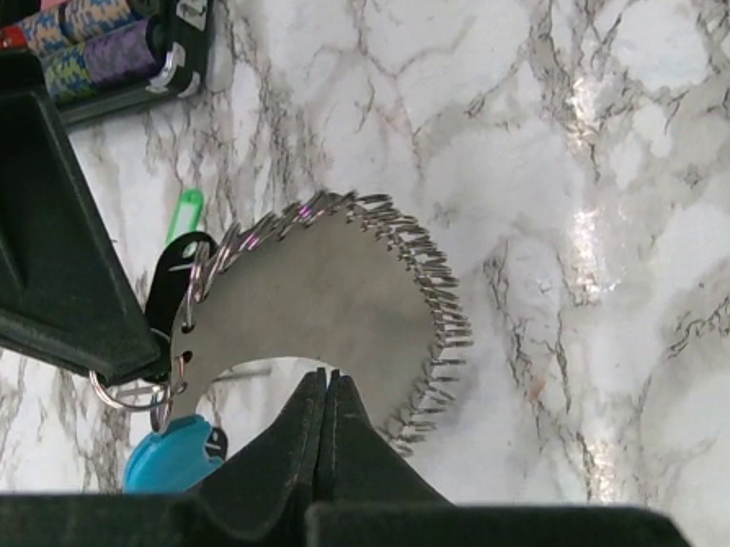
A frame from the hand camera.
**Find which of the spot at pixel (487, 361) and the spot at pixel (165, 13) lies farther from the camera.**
In this photo, of the spot at pixel (487, 361) and the spot at pixel (165, 13), the more distant one is the spot at pixel (165, 13).

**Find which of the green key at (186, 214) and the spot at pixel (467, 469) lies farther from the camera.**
In this photo, of the green key at (186, 214) and the spot at pixel (467, 469), the more distant one is the green key at (186, 214).

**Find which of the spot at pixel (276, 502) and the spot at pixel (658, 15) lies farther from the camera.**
In this photo, of the spot at pixel (276, 502) and the spot at pixel (658, 15), the more distant one is the spot at pixel (658, 15).

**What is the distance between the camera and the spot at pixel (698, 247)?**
The spot at pixel (698, 247) is at a depth of 285 millimeters.

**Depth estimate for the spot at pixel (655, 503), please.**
The depth at the spot at pixel (655, 503) is 272 millimeters.

